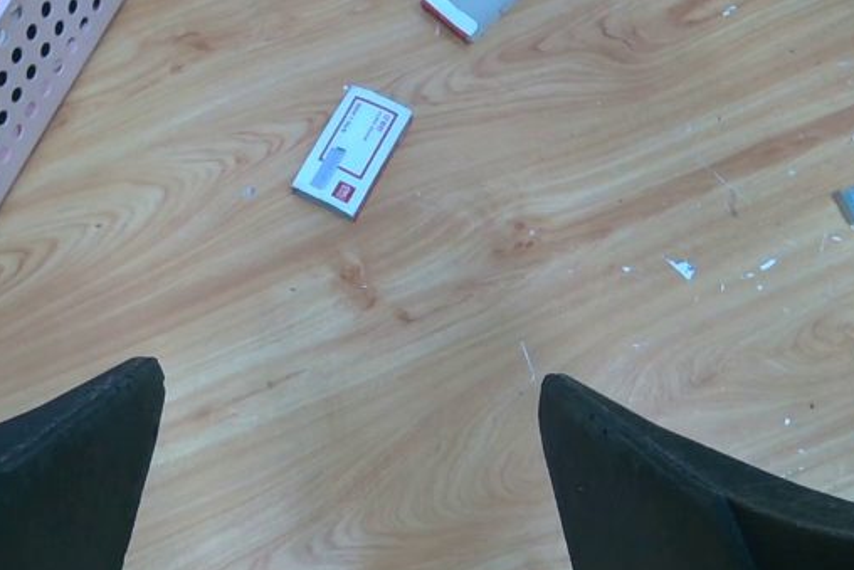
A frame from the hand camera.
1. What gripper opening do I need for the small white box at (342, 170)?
About 3.7 cm
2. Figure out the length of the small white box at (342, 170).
About 7.0 cm
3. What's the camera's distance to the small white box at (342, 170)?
About 35.0 cm
